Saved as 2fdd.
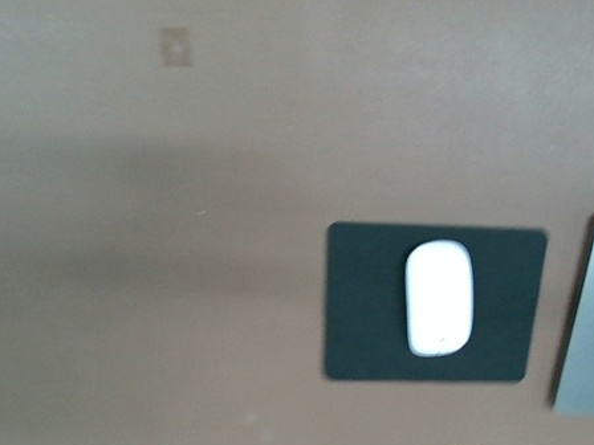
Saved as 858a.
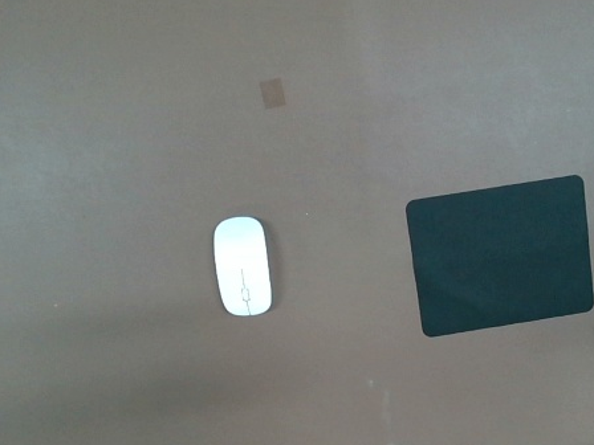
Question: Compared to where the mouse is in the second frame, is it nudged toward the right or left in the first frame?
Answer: right

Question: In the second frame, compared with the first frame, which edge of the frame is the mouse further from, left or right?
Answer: right

